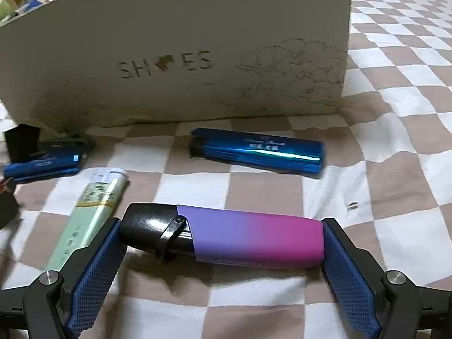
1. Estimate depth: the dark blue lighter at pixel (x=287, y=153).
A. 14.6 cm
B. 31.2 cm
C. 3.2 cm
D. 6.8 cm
A. 14.6 cm
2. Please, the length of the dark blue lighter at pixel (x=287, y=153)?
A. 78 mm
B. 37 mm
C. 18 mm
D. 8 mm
A. 78 mm
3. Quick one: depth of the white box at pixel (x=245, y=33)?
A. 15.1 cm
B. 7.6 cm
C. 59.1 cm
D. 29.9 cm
A. 15.1 cm
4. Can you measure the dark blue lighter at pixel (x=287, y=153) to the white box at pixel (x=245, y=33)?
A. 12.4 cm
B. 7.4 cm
B. 7.4 cm
